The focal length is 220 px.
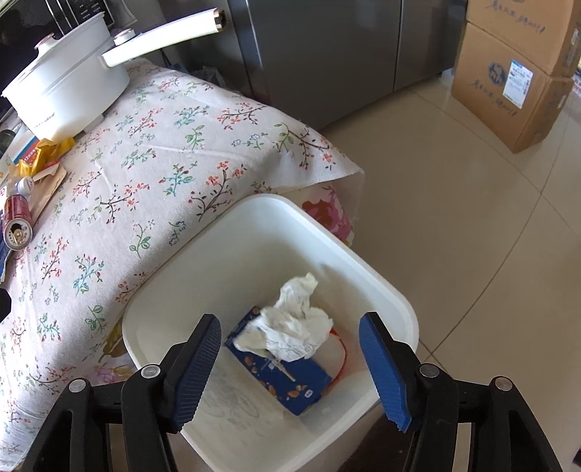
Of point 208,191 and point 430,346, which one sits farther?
point 430,346

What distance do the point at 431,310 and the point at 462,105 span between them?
0.744 metres

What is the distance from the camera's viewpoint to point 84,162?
0.284 m

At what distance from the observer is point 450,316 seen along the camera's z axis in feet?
1.371

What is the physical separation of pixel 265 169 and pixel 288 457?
25.9 centimetres

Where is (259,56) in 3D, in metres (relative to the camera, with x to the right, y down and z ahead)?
(-0.053, -0.320, 0.368)

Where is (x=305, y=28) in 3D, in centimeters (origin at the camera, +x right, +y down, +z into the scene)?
(2.7, -39.1, 36.1)

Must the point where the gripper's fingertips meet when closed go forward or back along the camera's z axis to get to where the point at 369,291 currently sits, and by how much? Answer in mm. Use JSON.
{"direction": "forward", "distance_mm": 100}

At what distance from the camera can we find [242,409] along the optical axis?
29.6 cm

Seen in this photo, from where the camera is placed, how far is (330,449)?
0.361 metres

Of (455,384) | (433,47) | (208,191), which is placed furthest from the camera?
(433,47)

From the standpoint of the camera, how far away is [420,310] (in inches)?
17.09

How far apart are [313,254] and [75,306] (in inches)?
10.01

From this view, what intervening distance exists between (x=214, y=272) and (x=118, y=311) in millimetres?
121

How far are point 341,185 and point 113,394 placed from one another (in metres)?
0.318

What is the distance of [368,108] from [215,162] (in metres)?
0.642

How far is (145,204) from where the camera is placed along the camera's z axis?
8.67 inches

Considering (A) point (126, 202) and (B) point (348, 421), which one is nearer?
(B) point (348, 421)

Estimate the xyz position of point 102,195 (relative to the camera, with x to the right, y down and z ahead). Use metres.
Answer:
(-0.214, -0.054, 0.240)

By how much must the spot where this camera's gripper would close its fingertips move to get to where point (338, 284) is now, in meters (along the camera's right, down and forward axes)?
(0.051, 0.008, 0.150)

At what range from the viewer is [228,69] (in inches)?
19.39

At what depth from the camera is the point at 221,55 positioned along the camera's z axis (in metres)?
0.468

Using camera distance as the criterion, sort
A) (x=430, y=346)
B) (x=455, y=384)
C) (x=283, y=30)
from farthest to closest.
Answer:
(x=430, y=346) → (x=283, y=30) → (x=455, y=384)

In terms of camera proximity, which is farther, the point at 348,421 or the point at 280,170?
the point at 280,170

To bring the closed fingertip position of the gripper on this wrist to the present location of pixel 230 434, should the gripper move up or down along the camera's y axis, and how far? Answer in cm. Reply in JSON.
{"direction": "down", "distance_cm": 16.6}

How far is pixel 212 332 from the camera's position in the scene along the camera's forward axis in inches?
4.03

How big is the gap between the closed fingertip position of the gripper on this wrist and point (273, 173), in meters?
0.160
